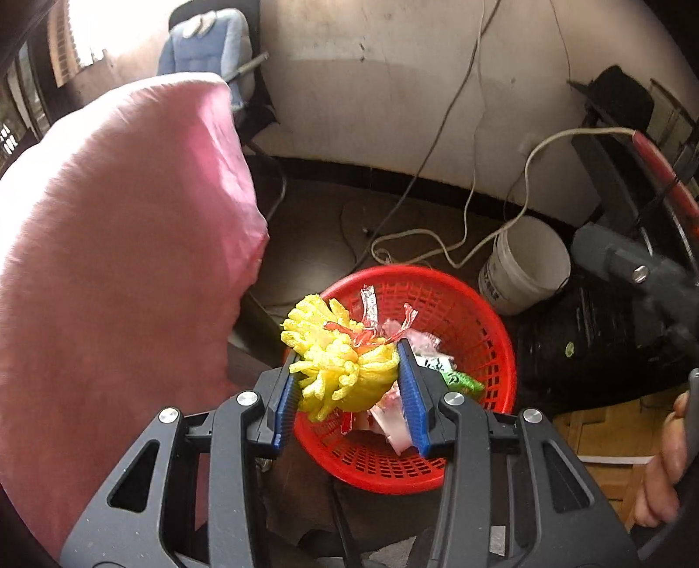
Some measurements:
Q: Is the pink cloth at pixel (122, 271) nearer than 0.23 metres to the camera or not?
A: Yes
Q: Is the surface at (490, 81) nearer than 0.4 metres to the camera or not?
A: No
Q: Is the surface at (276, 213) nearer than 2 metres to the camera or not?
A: Yes
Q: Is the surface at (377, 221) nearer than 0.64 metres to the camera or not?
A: No
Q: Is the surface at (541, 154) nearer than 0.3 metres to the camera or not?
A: No
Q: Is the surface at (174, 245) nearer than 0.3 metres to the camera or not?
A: Yes
